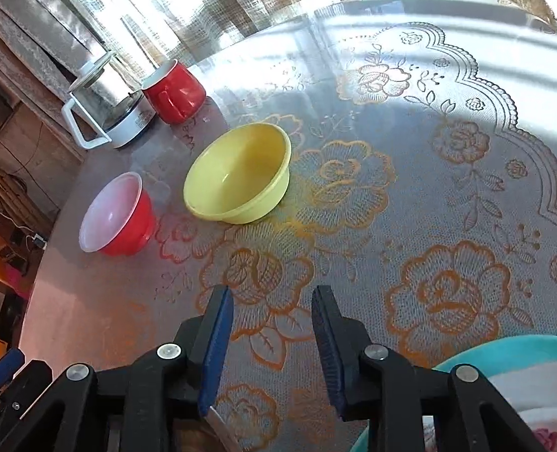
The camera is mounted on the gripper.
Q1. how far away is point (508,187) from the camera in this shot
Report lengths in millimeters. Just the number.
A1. 197

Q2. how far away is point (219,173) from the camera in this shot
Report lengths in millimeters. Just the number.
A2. 328

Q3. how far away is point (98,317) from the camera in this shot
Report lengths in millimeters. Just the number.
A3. 323

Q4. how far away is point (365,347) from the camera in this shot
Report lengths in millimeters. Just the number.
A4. 83

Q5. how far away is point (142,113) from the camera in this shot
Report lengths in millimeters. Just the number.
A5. 512

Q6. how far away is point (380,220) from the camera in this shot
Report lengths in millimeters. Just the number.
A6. 239

